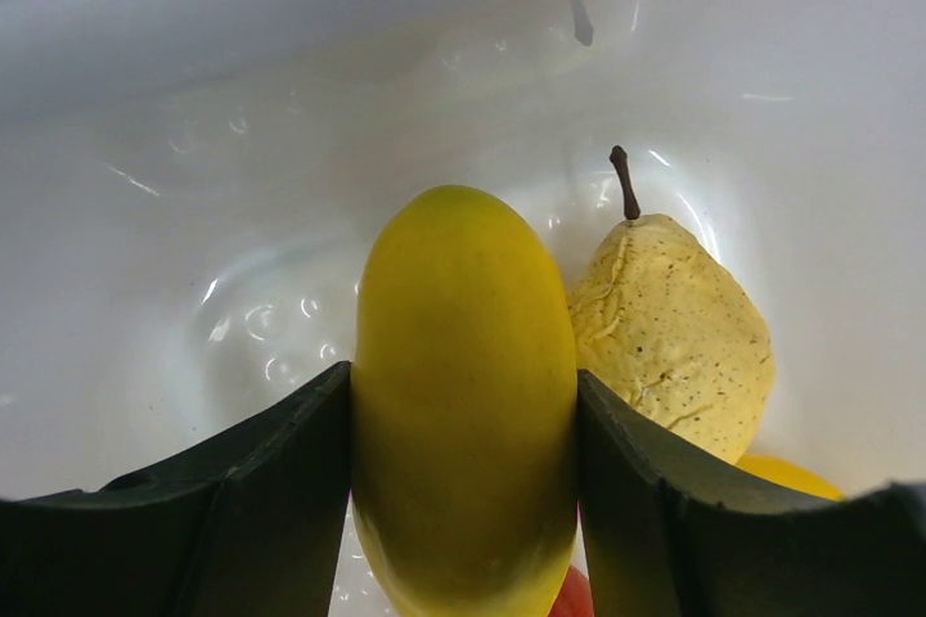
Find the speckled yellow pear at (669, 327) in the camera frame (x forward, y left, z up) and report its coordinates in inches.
[6.0, -2.0, -0.1]

